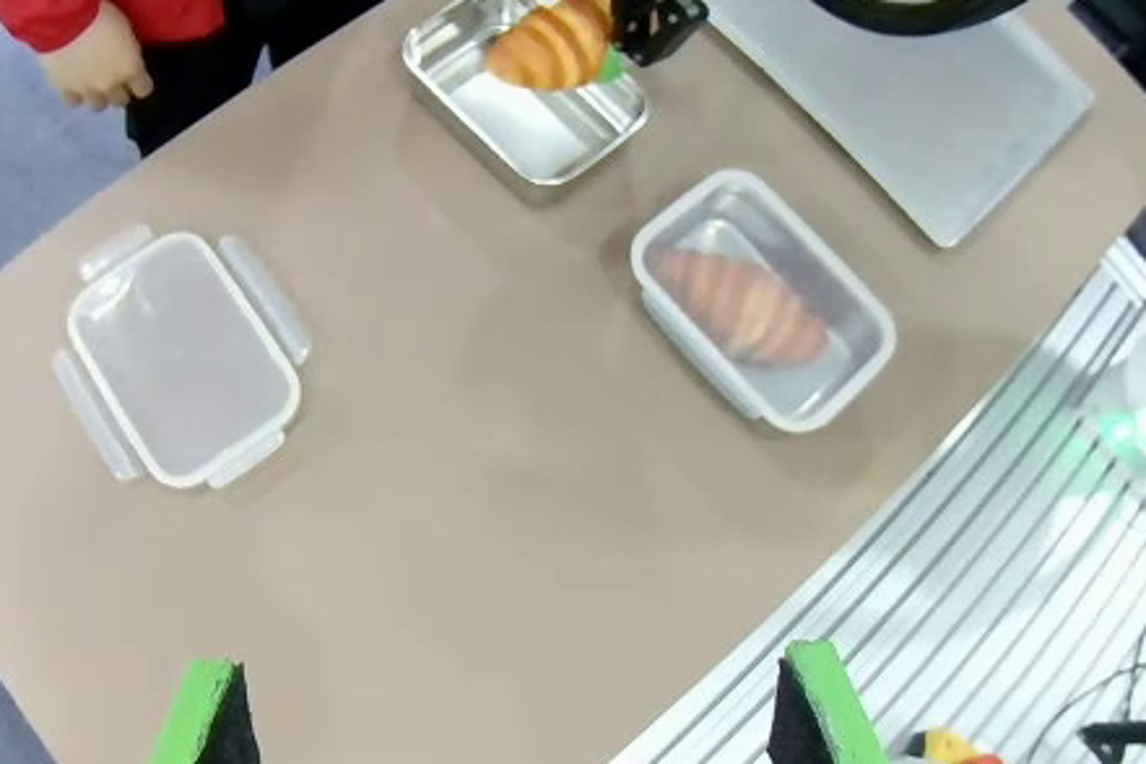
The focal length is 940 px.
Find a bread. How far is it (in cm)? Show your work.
Position in the image: (741, 302)
Opposite edges: (686, 250), (798, 362)
Size in pixels = √((798 − 686)² + (362 − 250)²) = 158 px
True size ≈ 12.3 cm
Distance = focal length × true size ÷ size in pixels = 940 × 12.3 ÷ 158 = 73.2 cm
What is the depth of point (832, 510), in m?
0.68
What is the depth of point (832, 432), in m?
0.70
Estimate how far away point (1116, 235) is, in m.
0.77
